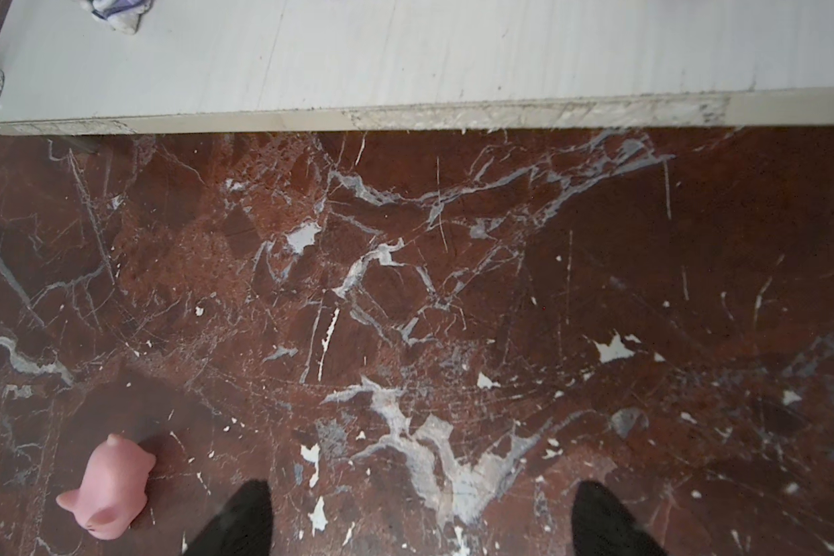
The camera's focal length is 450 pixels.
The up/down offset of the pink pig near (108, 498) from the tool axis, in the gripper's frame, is 122 millimeters down.
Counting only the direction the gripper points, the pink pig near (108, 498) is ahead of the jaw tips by 89 millimeters.
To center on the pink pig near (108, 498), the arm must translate left.
